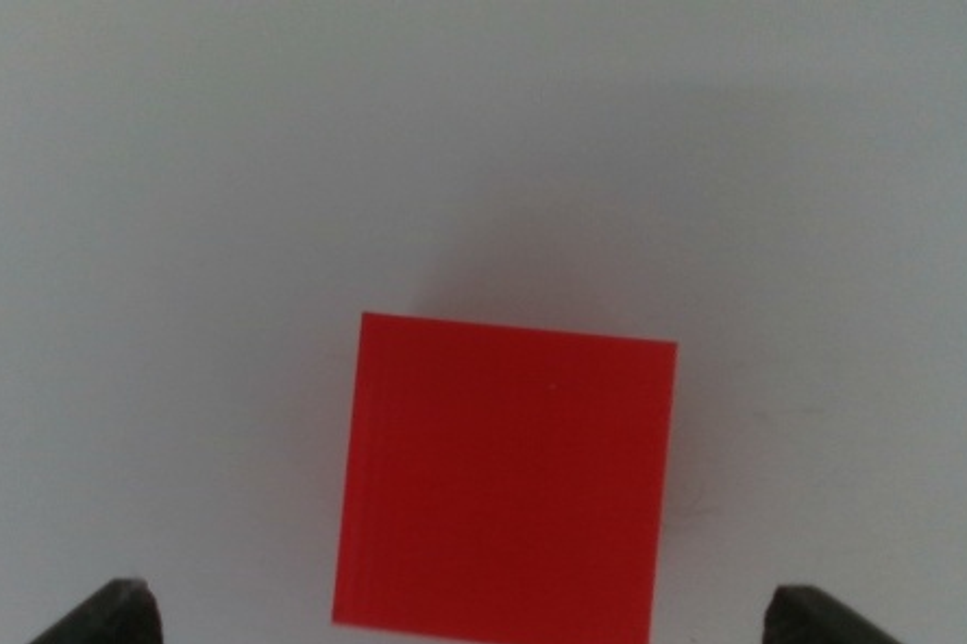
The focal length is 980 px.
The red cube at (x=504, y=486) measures 5.0 centimetres across.
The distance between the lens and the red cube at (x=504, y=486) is 15.5 centimetres.
